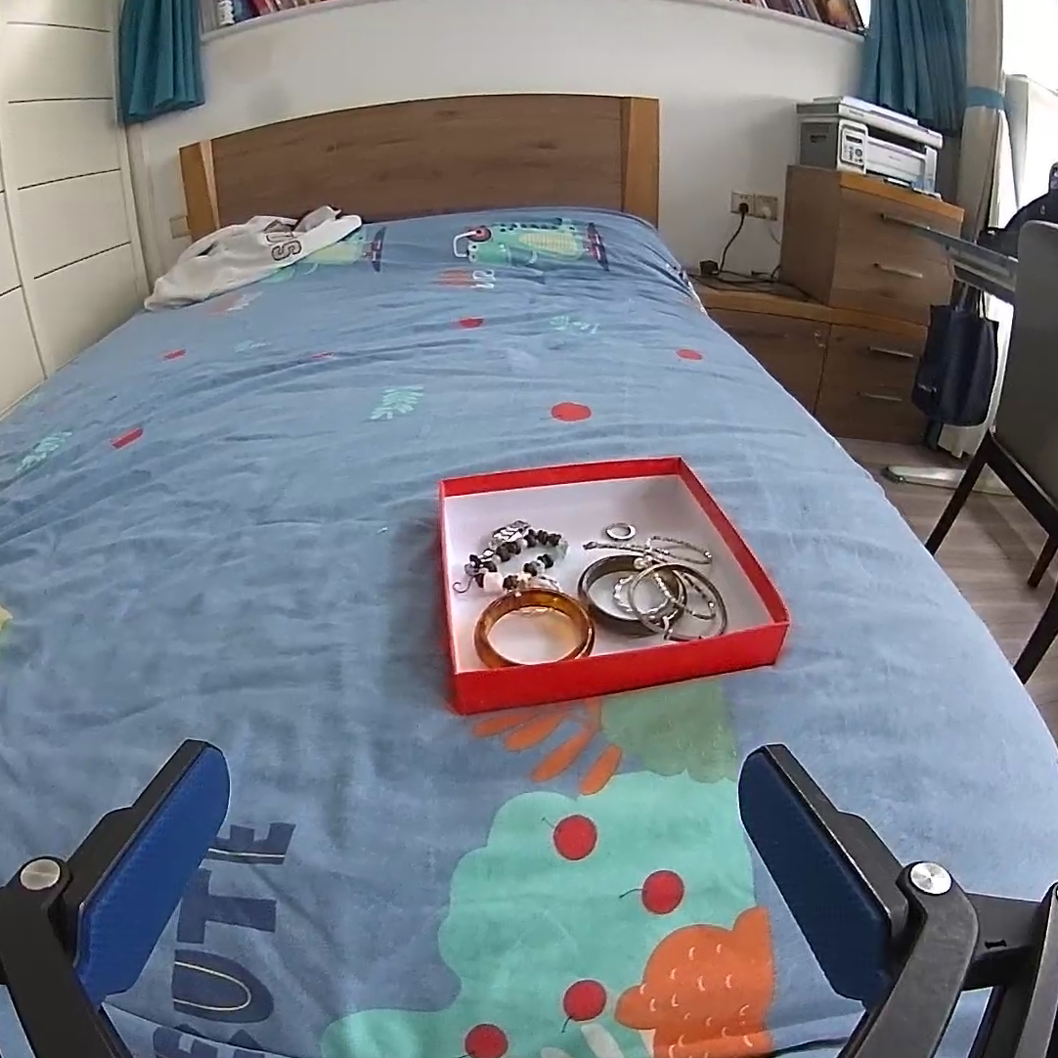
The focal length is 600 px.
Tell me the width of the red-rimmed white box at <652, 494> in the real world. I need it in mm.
219
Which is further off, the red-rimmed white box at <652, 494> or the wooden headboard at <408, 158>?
wooden headboard
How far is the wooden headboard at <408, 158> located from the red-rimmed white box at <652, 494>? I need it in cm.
165.8
